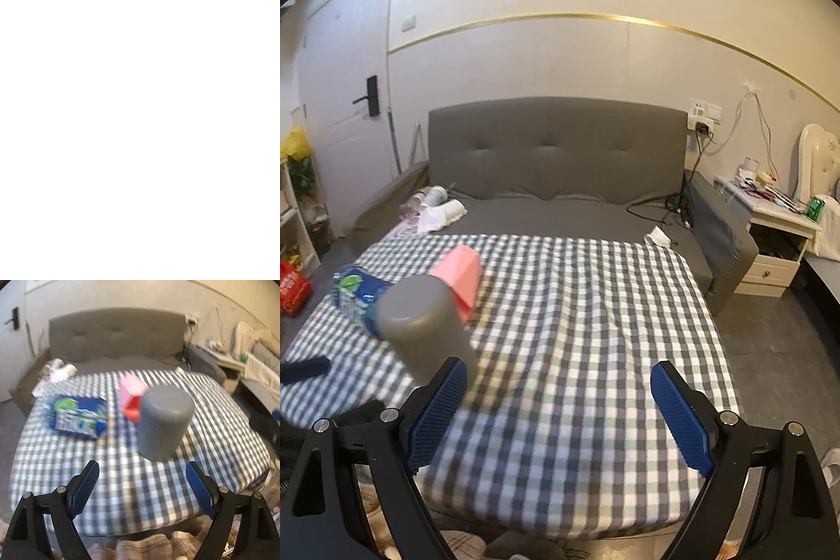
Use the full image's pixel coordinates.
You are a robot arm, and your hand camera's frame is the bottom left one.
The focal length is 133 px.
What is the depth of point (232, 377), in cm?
112.5
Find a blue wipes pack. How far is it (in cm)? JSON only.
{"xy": [75, 415], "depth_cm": 17.8}
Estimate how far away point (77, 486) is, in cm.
7.1
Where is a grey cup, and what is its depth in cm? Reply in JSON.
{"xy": [163, 422], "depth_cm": 14.1}
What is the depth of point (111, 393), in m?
0.310
